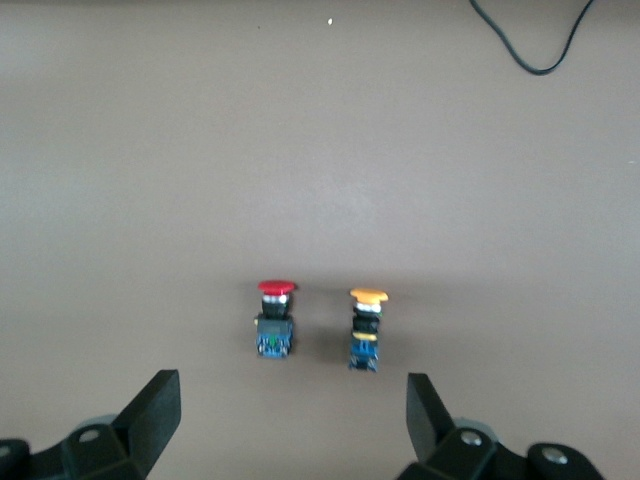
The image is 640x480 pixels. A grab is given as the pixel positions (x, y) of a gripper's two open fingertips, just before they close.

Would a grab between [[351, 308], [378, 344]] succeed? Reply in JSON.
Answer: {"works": false, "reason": "too_narrow"}

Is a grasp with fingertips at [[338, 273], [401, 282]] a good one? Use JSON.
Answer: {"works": false, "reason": "slips"}

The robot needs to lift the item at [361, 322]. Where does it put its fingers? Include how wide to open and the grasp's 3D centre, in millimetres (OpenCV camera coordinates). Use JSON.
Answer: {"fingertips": [[342, 324], [387, 328]], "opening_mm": 48, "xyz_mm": [45, 91, 415]}

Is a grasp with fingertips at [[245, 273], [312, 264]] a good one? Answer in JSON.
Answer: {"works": false, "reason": "slips"}

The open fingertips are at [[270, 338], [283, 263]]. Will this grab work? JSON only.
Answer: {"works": false, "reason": "finger_hits_object"}

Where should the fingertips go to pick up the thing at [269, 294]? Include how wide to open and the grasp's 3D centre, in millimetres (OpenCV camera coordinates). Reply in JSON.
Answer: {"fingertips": [[249, 315], [302, 317]], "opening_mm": 59, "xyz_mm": [-51, 82, 425]}

